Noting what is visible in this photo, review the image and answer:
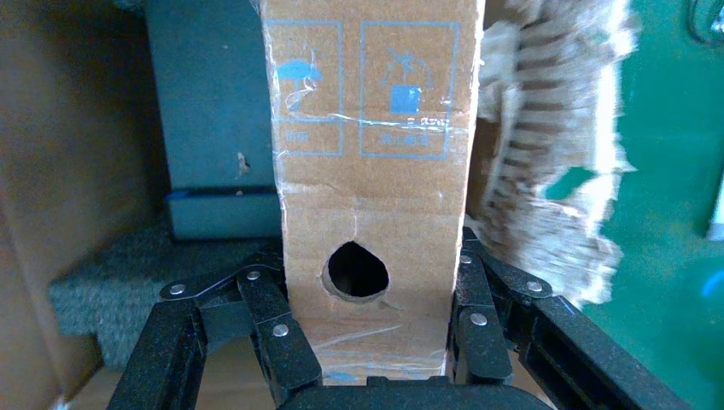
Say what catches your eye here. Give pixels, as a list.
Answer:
- cardboard box [371, 171]

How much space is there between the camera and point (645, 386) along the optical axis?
75 millimetres

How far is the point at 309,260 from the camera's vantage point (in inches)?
4.12

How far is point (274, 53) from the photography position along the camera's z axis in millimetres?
87

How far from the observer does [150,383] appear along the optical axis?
0.075 m

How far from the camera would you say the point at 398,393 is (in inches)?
2.75
